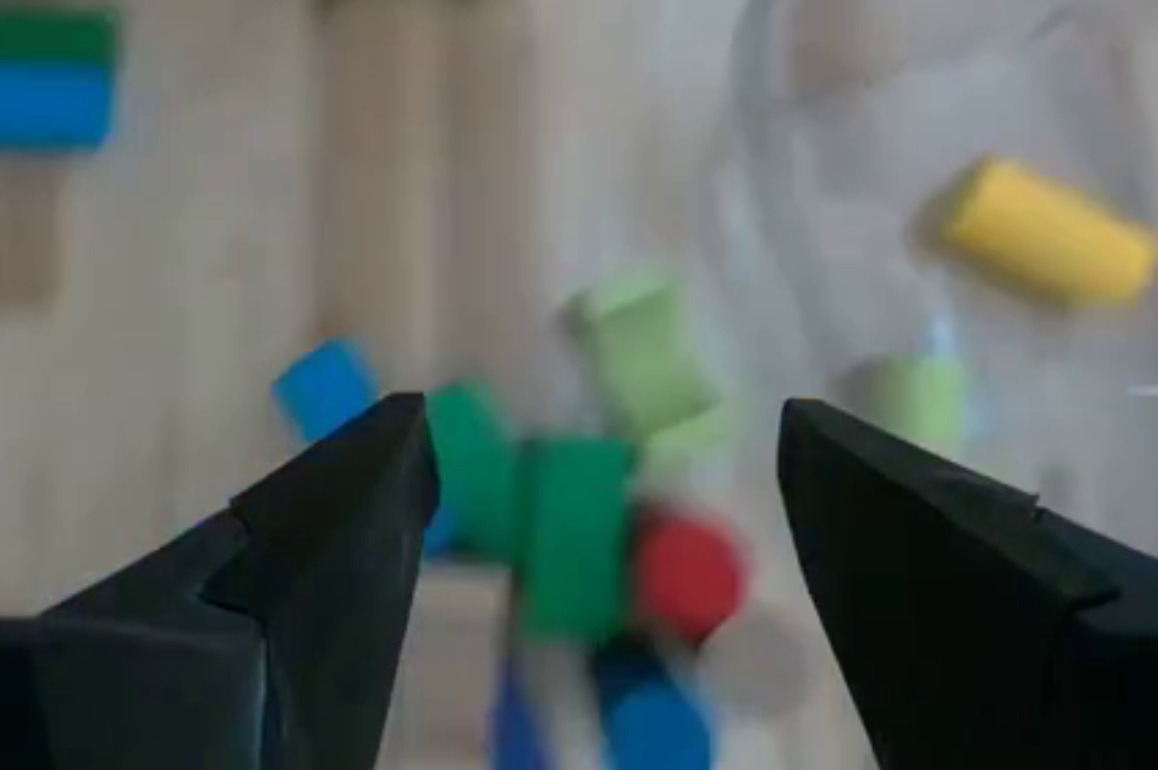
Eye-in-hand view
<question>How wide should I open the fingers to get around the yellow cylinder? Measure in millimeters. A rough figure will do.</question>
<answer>35</answer>
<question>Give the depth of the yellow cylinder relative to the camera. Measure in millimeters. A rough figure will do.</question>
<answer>289</answer>
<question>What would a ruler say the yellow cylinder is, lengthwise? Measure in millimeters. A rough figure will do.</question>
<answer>66</answer>
